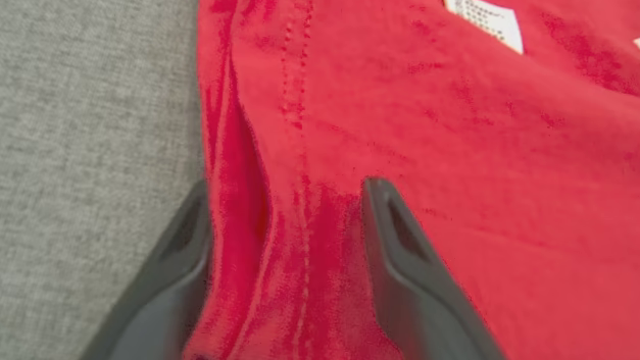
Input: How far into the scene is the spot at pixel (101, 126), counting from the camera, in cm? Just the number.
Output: 10.2
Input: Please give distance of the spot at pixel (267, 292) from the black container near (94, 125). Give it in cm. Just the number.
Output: Not in frame
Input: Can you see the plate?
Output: No
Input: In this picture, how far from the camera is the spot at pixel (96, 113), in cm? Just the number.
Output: 10.3
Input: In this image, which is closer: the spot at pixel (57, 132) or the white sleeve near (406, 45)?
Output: White sleeve not visible
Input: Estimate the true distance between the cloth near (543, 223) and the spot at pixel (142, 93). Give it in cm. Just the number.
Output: 10.0
